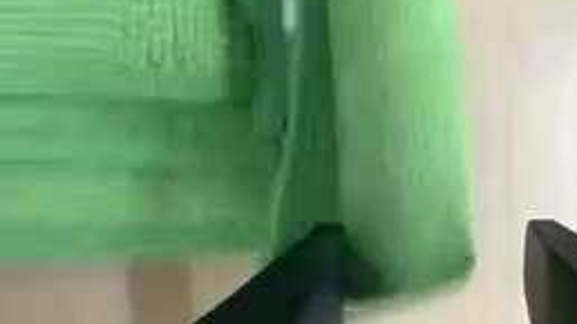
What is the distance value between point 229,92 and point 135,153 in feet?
0.055

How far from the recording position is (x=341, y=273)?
9.8 cm

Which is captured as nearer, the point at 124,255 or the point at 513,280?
the point at 124,255

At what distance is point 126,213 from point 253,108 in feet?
0.083

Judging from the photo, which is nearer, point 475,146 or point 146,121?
point 146,121

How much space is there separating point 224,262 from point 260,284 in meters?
0.044

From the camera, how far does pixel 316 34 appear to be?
0.351ft

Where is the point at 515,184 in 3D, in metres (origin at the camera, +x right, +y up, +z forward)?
(0.046, -0.005, 0.144)

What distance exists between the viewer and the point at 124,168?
4.47 inches

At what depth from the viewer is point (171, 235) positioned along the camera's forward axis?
116 millimetres

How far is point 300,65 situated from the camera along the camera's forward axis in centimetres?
10.7

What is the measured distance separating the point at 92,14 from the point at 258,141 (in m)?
0.031

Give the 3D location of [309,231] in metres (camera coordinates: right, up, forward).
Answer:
(0.003, -0.010, 0.104)

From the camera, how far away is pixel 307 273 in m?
0.087

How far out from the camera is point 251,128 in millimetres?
115

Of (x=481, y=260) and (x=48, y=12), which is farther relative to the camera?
(x=481, y=260)

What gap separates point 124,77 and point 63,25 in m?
0.011

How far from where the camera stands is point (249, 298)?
80 mm

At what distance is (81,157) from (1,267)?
2.2 centimetres

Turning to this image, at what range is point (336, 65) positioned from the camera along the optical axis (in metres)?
0.106

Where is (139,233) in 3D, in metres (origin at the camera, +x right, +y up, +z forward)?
(-0.022, -0.011, 0.115)
